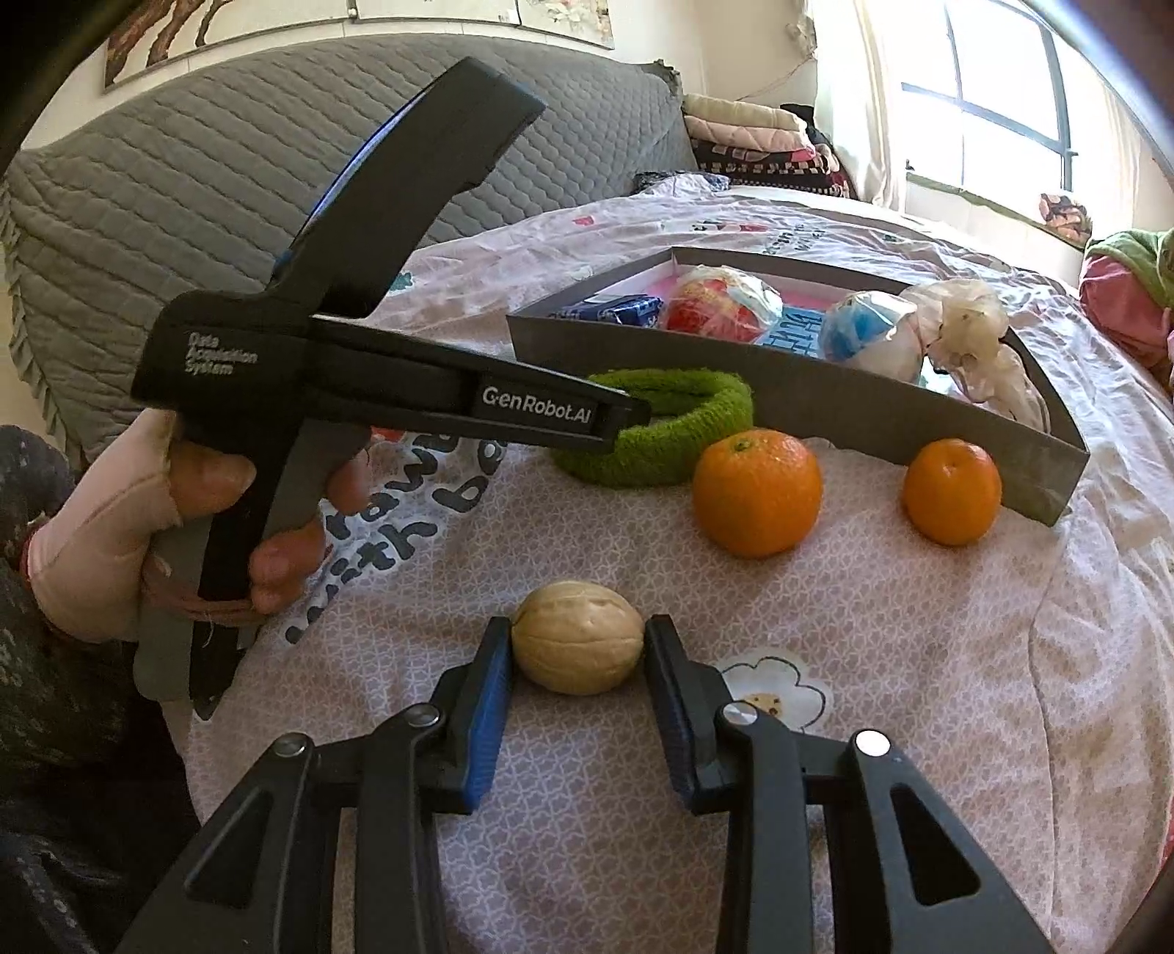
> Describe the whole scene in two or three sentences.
The view is over a bed with a pale patterned sheet and a grey quilted headboard, with folded bedding and a bright window in the background. Two black jaws hold a walnut in front, and a hand on the left holds another black gripper labelled GenRobot.AI. Beyond the walnut are two orange fruits, a green fuzzy ring and a grey open box with wrapped items in it.
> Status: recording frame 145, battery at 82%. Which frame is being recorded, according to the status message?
Frame 145 is being recorded.
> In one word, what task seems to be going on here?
Grasping
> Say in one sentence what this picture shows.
A gripper holds a walnut above a bed, with two orange fruits, a green fuzzy ring and an open box of wrapped items behind it, while a hand holds a second gripper on the left.
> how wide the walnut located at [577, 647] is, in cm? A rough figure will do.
3
